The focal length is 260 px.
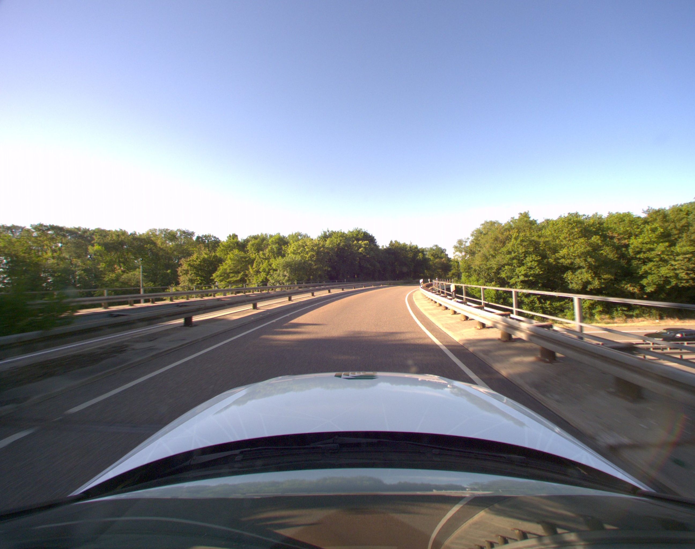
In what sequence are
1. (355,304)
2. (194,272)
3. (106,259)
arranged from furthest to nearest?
(106,259) > (194,272) > (355,304)

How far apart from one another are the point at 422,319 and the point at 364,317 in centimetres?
211

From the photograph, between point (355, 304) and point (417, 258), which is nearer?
point (355, 304)

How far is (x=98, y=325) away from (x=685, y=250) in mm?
57639

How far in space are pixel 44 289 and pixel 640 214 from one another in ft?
198

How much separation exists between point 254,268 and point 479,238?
45424mm

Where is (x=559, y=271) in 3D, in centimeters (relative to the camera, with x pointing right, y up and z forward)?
(3341, 25, 4198)

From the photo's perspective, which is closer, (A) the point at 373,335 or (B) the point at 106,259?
(A) the point at 373,335

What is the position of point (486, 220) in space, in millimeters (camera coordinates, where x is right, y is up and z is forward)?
(28692, 11129, 55535)

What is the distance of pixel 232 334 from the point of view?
6.75 metres

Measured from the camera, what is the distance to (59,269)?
68.9 m

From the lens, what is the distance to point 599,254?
37.3 m

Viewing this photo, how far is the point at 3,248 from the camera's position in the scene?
67.7 m

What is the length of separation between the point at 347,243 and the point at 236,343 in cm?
4813

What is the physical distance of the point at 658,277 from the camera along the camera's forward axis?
34472 millimetres

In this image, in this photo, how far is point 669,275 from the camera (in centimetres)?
3478

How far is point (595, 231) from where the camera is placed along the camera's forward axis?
38.6 m

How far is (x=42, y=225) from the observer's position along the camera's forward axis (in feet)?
261

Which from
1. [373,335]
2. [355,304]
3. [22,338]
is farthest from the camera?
[355,304]

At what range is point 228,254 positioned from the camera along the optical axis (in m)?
49.6

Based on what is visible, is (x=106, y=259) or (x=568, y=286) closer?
(x=568, y=286)

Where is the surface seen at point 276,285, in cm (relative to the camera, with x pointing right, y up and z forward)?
(-1066, -174, 3651)

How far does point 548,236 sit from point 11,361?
53503mm
